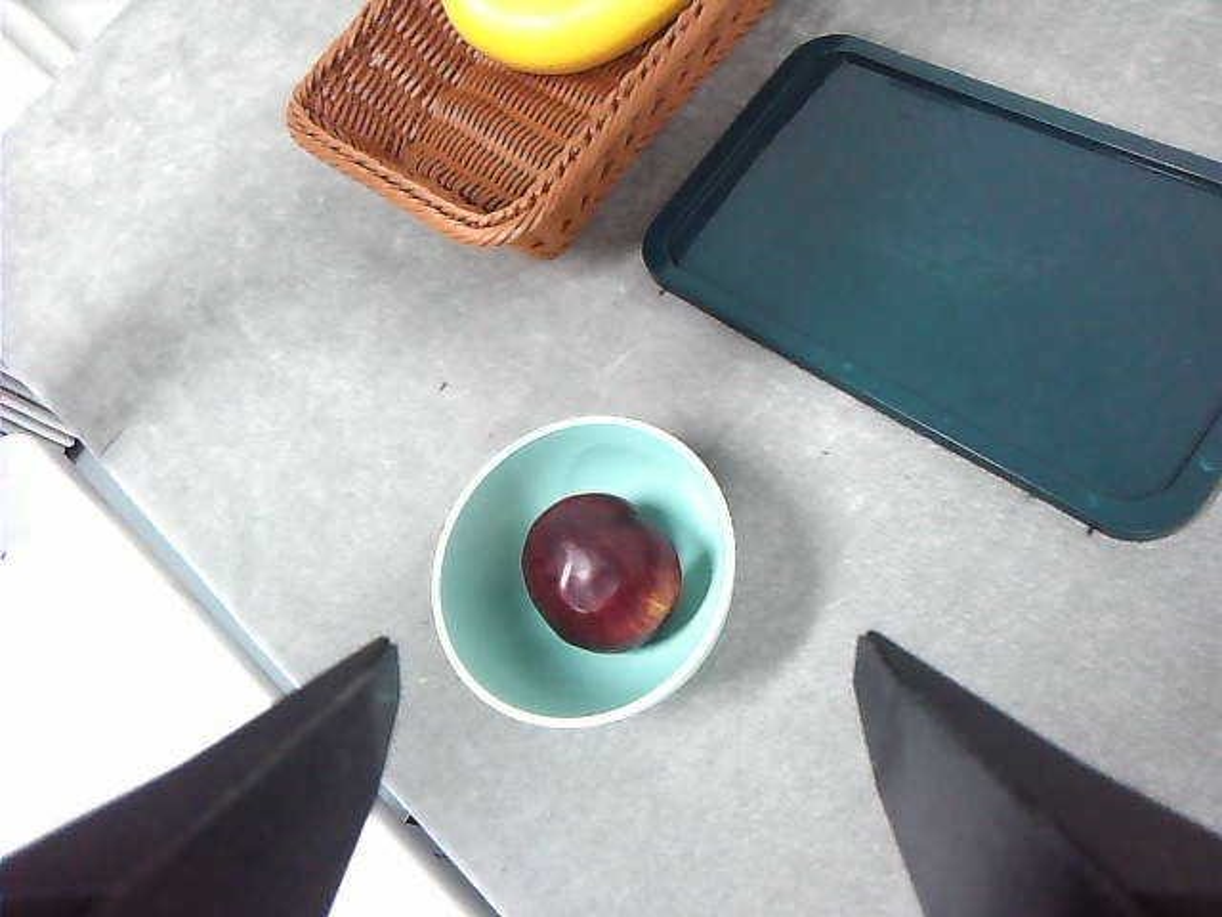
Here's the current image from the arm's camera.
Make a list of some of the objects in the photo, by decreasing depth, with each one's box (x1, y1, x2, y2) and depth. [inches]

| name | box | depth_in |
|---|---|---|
| brown wicker basket | [286, 0, 771, 258] | 19.1 |
| dark green tray | [643, 36, 1222, 539] | 14.4 |
| mint green bowl | [432, 416, 735, 728] | 13.5 |
| dark red apple | [521, 493, 682, 651] | 12.6 |

